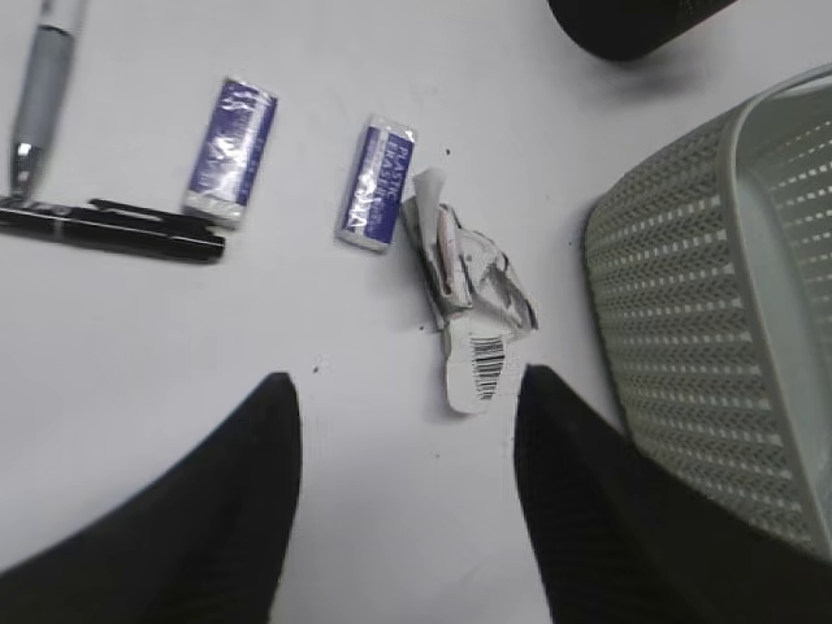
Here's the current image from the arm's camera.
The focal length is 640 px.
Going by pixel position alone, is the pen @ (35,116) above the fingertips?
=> Yes.
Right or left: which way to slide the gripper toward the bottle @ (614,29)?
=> Right.
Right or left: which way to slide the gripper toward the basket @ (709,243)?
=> Right.
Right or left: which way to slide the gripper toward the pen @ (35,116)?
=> Left.
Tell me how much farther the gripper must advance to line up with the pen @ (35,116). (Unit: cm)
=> 11.2 cm.
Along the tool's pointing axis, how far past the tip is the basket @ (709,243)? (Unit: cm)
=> 9.2 cm.
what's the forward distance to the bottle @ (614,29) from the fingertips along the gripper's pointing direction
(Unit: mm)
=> 206 mm.
